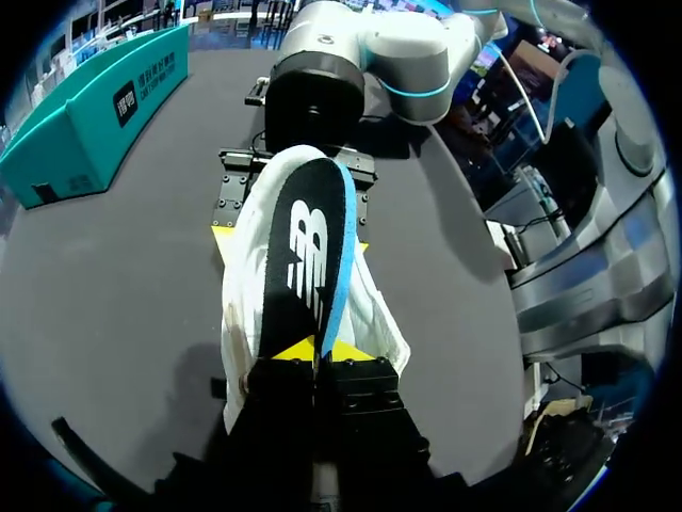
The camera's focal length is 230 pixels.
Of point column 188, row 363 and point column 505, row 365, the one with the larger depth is point column 505, row 365.
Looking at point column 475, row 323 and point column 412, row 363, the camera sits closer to point column 412, row 363.
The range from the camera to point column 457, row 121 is 2.491 m.
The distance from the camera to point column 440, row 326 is 0.231 m.
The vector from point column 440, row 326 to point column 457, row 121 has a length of 3.475 m.
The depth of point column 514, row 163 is 1.516 m.
